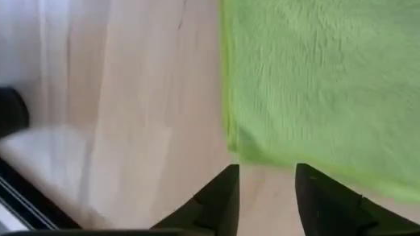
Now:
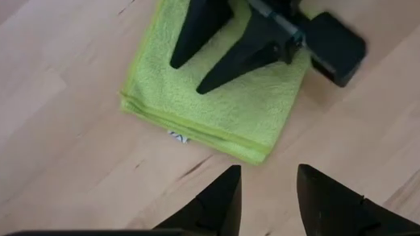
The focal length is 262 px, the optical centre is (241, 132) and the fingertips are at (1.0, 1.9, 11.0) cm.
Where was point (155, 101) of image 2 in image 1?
[270, 141]
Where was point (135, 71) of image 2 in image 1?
[233, 112]
